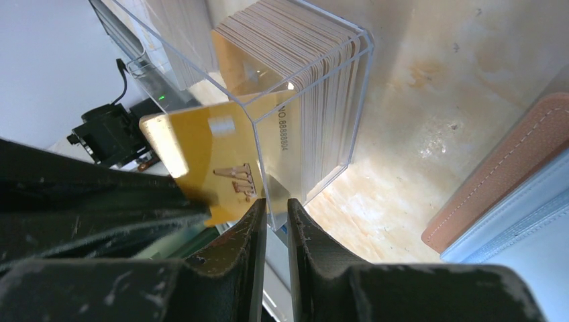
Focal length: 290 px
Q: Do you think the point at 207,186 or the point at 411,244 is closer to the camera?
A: That's the point at 207,186.
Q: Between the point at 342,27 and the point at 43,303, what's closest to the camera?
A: Closer: the point at 43,303
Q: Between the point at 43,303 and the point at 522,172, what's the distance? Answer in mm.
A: roughly 121 mm
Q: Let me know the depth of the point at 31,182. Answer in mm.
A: Approximately 102 mm.
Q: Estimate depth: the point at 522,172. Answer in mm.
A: 93 mm from the camera.
